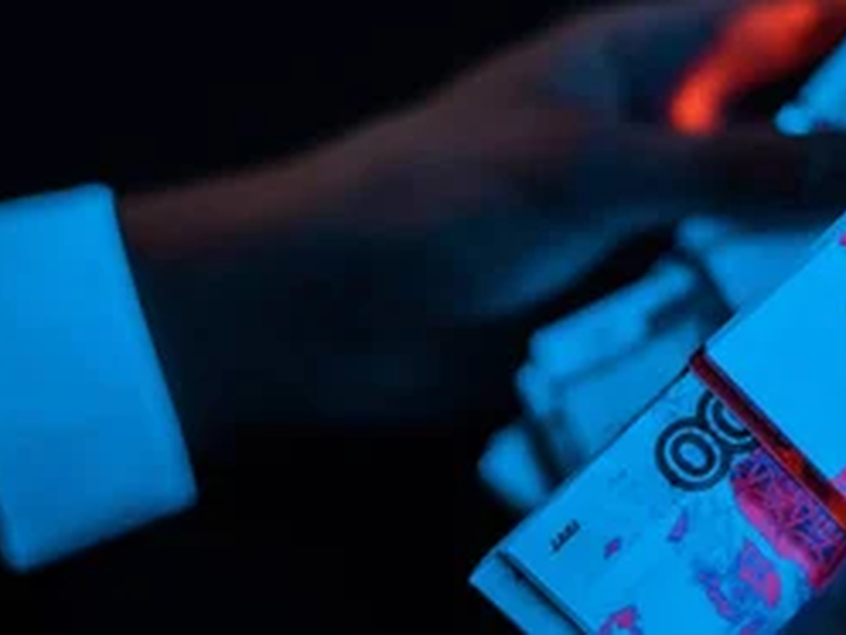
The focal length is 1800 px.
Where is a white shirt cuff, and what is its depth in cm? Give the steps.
Position in the image: (59, 377)
Endpoints: (25, 199), (93, 541)
Span in the image = sqrt((93 - 25)**2 + (541 - 199)**2) = 349 px
Real span ~ 7.2 cm
Distance from the camera = focal length * real span / span in the image = 1800 * 7.2 / 349 = 37.1 cm
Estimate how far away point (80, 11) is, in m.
0.445
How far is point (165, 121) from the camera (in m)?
0.442
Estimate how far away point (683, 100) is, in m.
0.409
